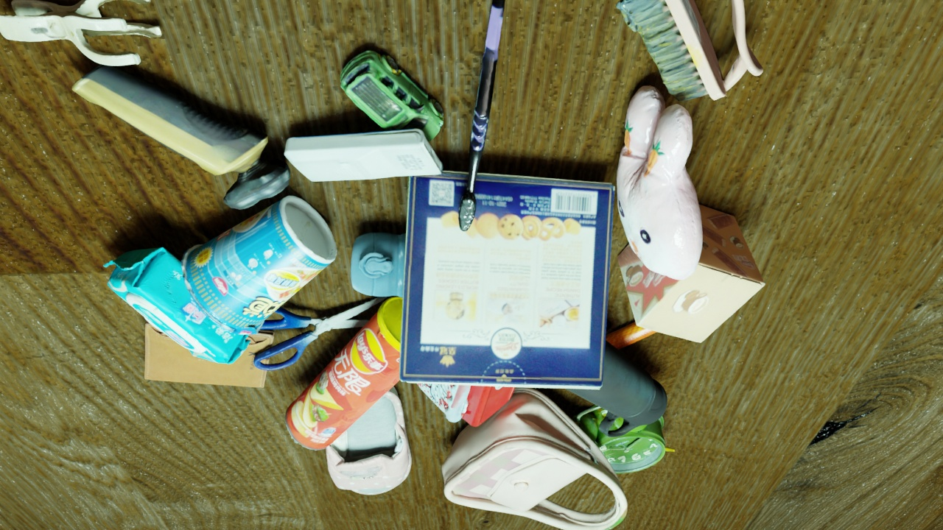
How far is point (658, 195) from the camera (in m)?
0.531
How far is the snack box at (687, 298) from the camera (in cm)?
64.3
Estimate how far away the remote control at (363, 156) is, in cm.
55.0
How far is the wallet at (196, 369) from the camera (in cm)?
74.8
